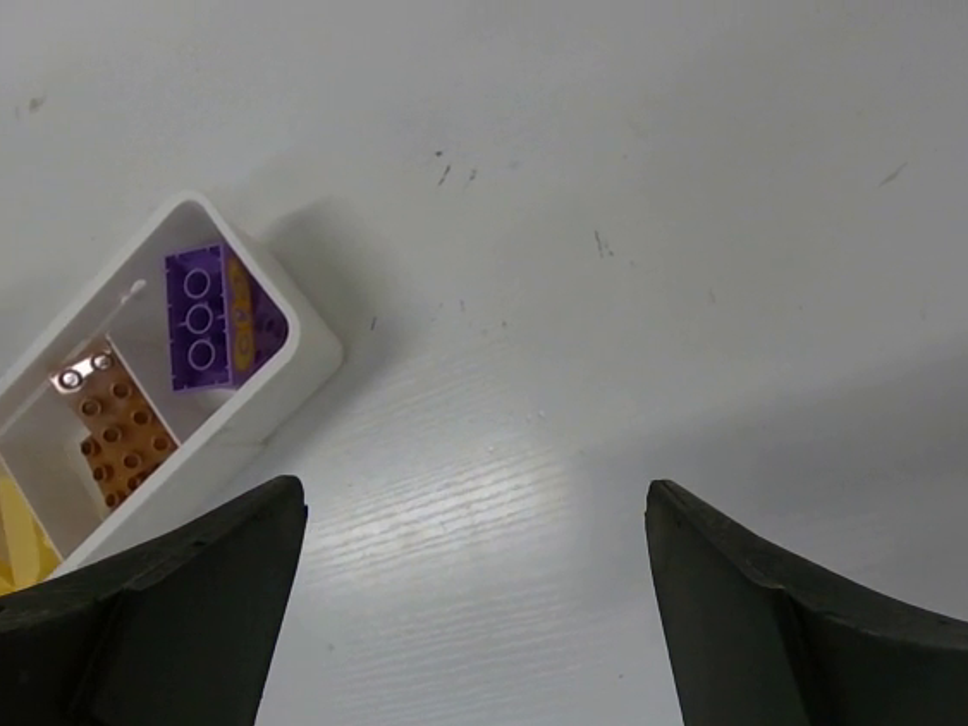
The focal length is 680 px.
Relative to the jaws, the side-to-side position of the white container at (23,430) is 24.0 cm to the left.
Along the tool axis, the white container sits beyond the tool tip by 13.0 cm.
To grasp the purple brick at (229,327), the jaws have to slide left.
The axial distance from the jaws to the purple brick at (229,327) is 13.0 cm.
